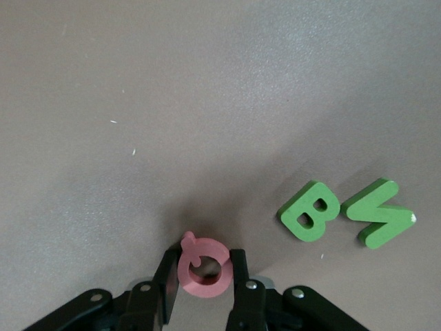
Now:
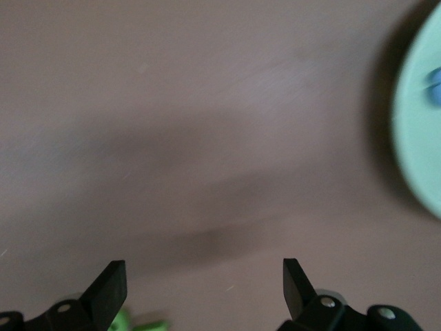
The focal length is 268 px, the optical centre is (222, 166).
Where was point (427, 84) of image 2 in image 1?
out of view
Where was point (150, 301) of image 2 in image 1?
[353, 150]
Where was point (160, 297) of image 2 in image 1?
[365, 139]
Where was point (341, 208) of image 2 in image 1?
out of view
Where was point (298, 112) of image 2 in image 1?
out of view
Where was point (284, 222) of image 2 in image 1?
out of view
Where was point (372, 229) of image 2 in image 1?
out of view
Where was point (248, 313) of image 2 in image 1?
out of view
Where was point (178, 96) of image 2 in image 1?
out of view
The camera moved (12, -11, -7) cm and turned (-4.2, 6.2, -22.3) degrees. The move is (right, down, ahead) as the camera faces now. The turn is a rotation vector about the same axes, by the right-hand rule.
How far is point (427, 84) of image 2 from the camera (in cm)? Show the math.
In image 1: out of view, so can't triangulate
Estimated depth ≈ 19.4 cm
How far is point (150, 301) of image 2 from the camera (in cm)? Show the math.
In image 1: (353, 150)
Lens distortion: small
Corrected for the turn = (353, 150) rotated by (4.2, -6.2, 22.3) degrees = (320, 175)
Disparity in x = 320 − 150 = 170 px
Pixels from centre = 320 − 222 = 98 px
Depth = (focal length × move right − pixels from centre × move ahead) / disparity = (268 × 12 − 98 × (-7)) / 170 = (3216 − (-686)) / 170 = 3902 / 170 = 23.0 cm
